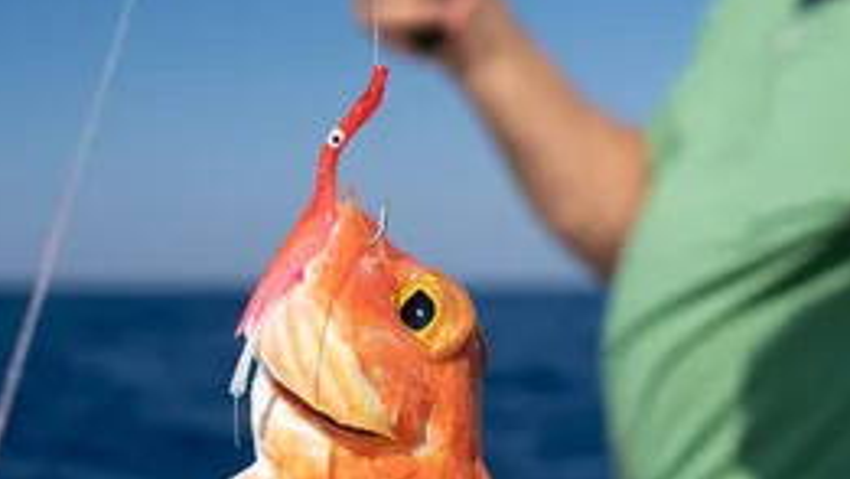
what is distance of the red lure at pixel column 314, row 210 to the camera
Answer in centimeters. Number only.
62.4

